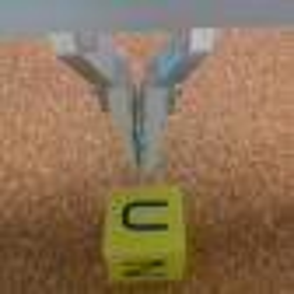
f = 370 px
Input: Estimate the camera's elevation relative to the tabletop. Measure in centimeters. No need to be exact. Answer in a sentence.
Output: The camera is at 19 cm.
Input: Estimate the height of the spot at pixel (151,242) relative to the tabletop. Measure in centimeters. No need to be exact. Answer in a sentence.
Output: Its height is 4 cm.
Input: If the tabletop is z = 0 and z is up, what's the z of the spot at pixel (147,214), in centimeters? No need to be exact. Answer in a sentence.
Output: It's 4 cm up.
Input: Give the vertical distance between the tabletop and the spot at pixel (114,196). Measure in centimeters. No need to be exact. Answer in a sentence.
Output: It's 4 cm up.
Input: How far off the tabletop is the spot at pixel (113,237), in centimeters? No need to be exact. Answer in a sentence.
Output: It's 4 cm up.
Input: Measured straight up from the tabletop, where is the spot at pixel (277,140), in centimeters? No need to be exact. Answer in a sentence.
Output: Its height is 0 cm.
